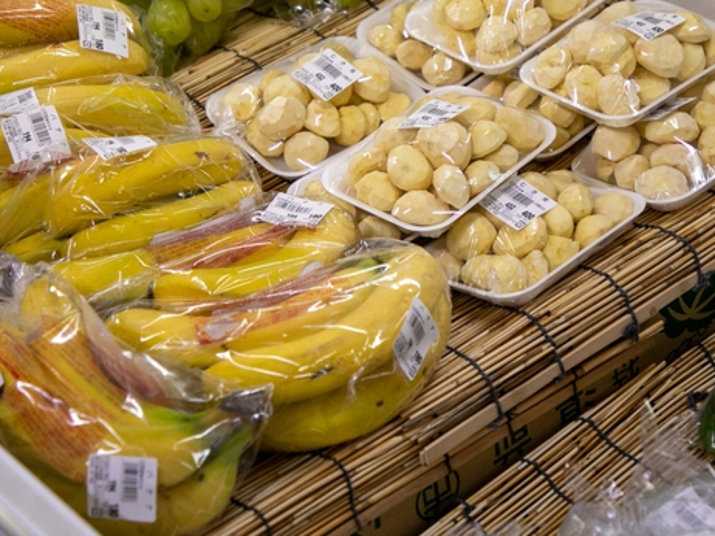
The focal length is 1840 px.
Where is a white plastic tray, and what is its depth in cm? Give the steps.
Location: (429, 230)
Edge pixels: (330, 192), (553, 134)
Size in pixels = sqrt((553 - 330)**2 + (192 - 134)**2) = 230 px
Physical size ~ 16.5 cm
Distance = focal length * physical size / size in pixels = 1840 * 16.5 / 230 = 132.0 cm
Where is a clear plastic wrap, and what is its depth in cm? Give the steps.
Location: (311, 341)
Edge pixels: (119, 338), (448, 332)
Size in pixels = sqrt((448 - 119)**2 + (338 - 332)**2) = 329 px
Physical size ~ 19.7 cm
Distance = focal length * physical size / size in pixels = 1840 * 19.7 / 329 = 110.2 cm
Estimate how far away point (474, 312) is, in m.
1.244
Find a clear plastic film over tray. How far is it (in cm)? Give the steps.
Location: (438, 158)
Edge pixels: (336, 195), (547, 120)
Size in pixels = sqrt((547 - 336)**2 + (195 - 120)**2) = 224 px
Physical size ~ 15.8 cm
Distance = focal length * physical size / size in pixels = 1840 * 15.8 / 224 = 129.8 cm
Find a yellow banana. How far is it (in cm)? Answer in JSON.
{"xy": [22, 17], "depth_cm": 131.6}
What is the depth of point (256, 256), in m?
1.164
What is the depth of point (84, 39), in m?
1.321
